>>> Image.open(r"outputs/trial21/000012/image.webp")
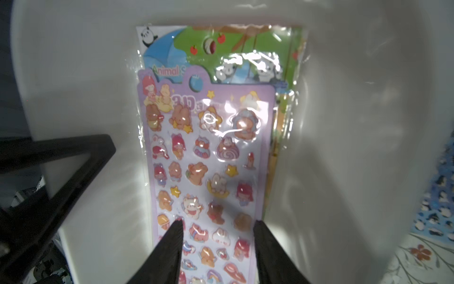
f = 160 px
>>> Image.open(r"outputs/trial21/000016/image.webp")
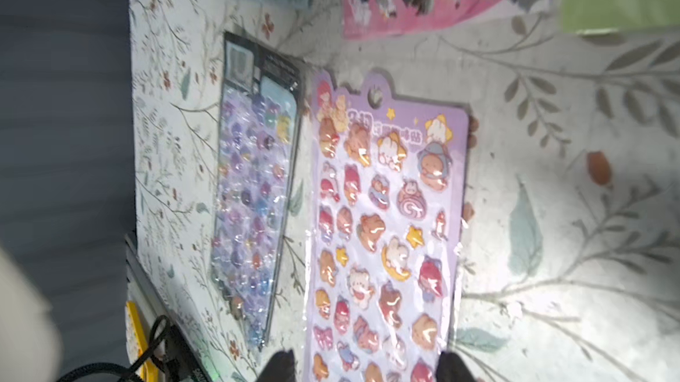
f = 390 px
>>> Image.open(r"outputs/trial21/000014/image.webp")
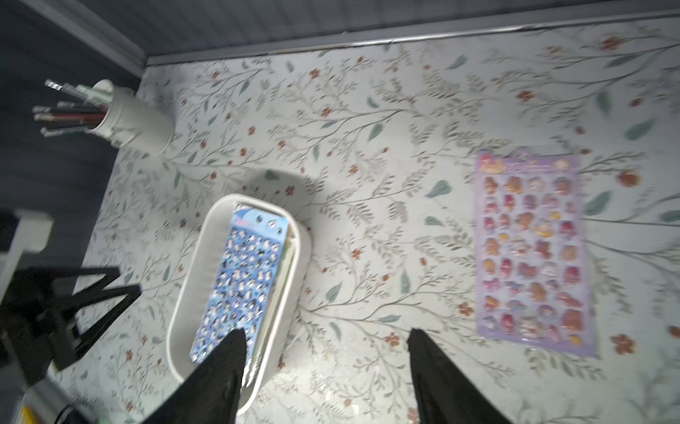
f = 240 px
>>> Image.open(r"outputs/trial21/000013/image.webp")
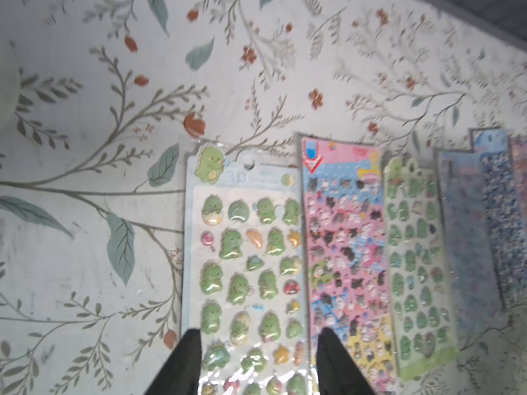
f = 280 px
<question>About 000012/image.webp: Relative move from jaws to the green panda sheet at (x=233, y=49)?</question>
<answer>Right 0.6 cm, up 9.0 cm, forward 3.3 cm</answer>
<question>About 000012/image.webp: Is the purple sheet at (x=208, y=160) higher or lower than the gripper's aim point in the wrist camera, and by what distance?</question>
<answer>Up 3.0 cm</answer>
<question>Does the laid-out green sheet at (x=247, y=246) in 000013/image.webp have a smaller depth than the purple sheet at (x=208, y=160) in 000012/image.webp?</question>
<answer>No</answer>
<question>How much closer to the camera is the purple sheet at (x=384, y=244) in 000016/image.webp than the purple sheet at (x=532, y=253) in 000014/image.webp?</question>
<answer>8.0 cm</answer>
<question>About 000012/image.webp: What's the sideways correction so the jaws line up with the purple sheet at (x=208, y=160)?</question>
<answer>Left 0.8 cm</answer>
